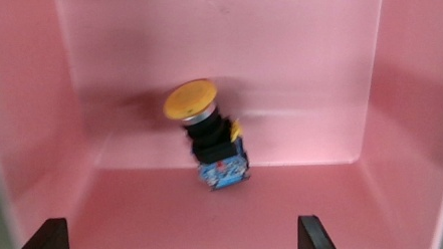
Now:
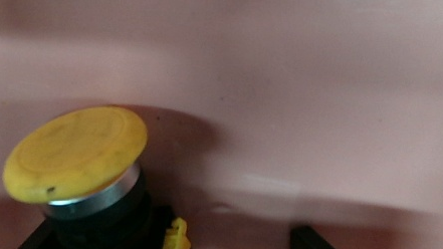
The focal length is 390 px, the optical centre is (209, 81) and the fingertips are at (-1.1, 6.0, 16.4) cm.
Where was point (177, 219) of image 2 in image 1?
[235, 121]
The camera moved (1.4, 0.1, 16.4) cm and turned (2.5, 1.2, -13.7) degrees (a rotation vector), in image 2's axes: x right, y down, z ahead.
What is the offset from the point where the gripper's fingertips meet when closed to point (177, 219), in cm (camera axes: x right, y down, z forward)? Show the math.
Match in image 1: (235, 121)
Lens distortion: small
Without the rotation = (235, 121) rotated by (-2.5, -1.2, 13.7) degrees = (215, 142)
Parallax in y = 142 - 219 = -77 px
Pixels from centre = 142 - 81 = 61 px
Depth = (focal length · move down - pixels from centre · move ahead) / parallax = (390 · 0.1 - 61 · 16.4) / (-77) = (39 - 1000.4) / (-77) = -961.4 / (-77) = 12.5 cm
Right of the camera = (x - centre x) · depth / focal length = (177 - 209) · 12.5 / 390 = -1.0 cm
Down from the camera = (y - centre y) · depth / focal length = (219 - 81) · 12.5 / 390 = 4.4 cm
Offset = (right, down, depth) - fingertips = (-1.0, 4.4, 12.5) - (-1.1, 6.0, 16.4) = (0.1, -1.6, -3.9) cm
Between the fingers? no
